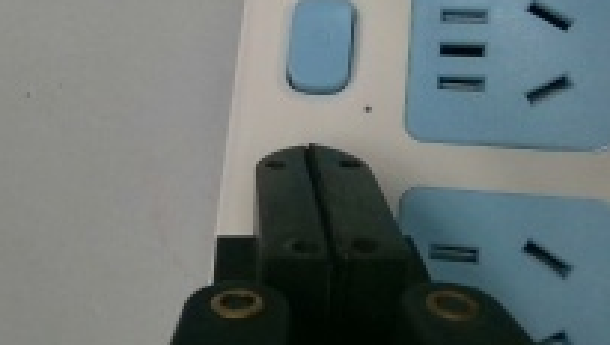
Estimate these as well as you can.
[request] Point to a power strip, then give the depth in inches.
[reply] x=444, y=63, 4.5 in
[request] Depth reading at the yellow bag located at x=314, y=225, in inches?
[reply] No yellow bag in view
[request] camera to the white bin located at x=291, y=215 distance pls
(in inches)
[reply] White bin not found
